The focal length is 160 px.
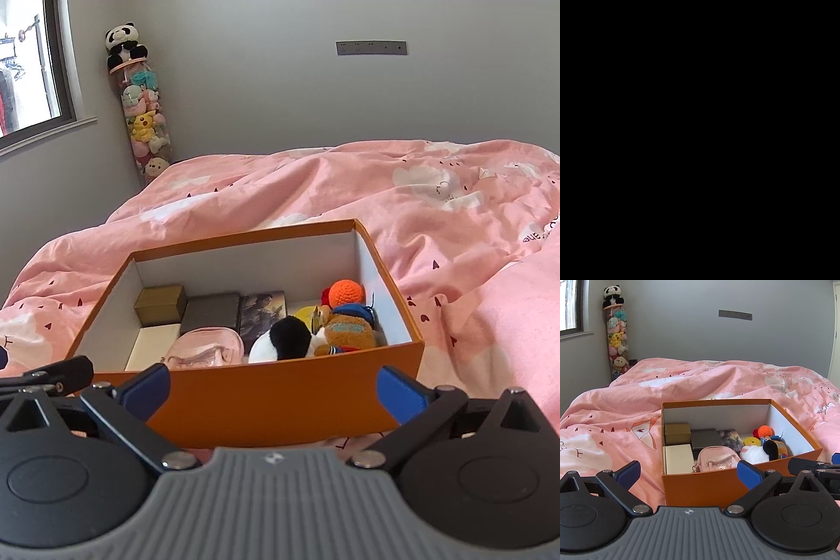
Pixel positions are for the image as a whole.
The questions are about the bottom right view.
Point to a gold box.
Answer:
[677,433]

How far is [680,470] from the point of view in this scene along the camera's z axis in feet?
0.998

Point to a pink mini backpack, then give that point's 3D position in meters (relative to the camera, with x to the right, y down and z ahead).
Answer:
(717,461), at (0.033, 0.077, 0.289)

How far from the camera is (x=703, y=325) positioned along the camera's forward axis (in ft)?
5.765

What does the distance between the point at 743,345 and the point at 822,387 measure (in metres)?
1.290

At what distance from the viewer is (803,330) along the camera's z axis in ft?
5.409

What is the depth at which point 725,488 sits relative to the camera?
0.223 metres

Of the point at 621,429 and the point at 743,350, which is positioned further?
the point at 743,350

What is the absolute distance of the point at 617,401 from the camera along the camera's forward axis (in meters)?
0.463

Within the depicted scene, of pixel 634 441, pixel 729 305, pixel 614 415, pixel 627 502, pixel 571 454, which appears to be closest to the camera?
pixel 627 502

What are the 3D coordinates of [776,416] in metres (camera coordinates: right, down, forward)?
(0.206, -0.010, 0.396)

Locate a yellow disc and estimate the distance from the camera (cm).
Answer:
(751,441), 40.2 cm

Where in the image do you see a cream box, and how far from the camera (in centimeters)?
(678,461), 32.6 centimeters

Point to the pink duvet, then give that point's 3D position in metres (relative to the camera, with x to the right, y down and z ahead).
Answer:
[606,435], at (-0.236, 0.038, 0.356)

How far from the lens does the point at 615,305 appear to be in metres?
1.377

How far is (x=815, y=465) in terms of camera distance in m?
0.114

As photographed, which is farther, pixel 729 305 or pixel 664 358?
pixel 729 305

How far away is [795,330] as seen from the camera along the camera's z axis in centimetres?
166.9

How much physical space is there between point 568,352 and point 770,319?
234.9 cm

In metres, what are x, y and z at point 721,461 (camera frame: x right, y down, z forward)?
(0.039, 0.076, 0.290)

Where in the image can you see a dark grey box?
(705, 439)

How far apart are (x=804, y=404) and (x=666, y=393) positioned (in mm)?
602

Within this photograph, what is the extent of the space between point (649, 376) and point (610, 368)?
4.815ft
